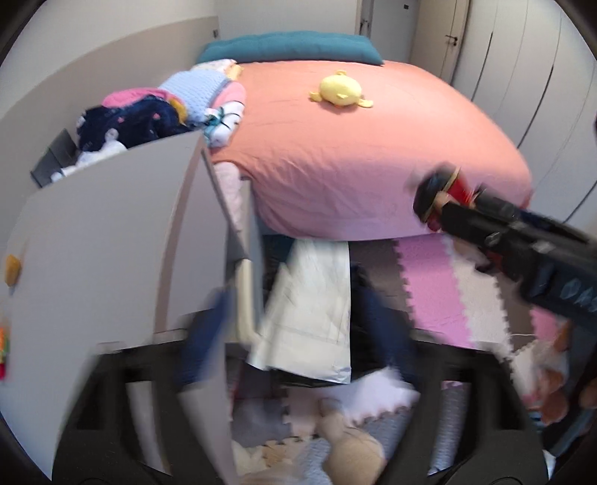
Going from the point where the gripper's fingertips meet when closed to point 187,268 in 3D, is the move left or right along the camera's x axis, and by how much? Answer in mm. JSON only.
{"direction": "left", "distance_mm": 104}

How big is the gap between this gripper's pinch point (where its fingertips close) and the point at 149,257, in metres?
0.119

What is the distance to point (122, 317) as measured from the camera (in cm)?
12.3

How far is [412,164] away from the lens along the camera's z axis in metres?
0.688

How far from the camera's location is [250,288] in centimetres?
48.4

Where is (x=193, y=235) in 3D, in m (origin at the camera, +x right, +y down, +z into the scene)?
(-0.109, -0.003, 0.219)

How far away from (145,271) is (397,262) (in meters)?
0.983

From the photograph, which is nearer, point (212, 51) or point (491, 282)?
point (491, 282)

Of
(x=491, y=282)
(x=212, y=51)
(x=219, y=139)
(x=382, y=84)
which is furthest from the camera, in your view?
(x=212, y=51)

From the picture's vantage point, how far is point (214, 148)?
640mm

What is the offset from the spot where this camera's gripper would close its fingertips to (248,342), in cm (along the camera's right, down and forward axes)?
(-9.9, 16.7, 27.9)

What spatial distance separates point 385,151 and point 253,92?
68.5 cm

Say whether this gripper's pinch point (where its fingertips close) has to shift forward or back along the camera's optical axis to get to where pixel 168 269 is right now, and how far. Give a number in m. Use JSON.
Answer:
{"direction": "forward", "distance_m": 0.026}

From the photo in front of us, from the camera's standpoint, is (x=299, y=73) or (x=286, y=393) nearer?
(x=286, y=393)

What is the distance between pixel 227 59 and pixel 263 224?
1.195m

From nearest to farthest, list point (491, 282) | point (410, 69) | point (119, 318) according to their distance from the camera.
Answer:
point (119, 318), point (491, 282), point (410, 69)

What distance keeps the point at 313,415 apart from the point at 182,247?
0.775 metres

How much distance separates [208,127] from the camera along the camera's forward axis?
62.0cm

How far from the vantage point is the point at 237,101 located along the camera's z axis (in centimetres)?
74.5

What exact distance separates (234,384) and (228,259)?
1.467ft

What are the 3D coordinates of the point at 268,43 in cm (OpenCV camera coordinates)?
(-22.4, -140.4, 119.1)

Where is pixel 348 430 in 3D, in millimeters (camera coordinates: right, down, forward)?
(151, 586, 509)

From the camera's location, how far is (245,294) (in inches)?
17.91

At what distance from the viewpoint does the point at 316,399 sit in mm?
669

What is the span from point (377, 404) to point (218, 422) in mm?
717

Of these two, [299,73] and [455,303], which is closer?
[455,303]

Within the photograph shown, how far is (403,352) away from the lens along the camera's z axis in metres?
0.073
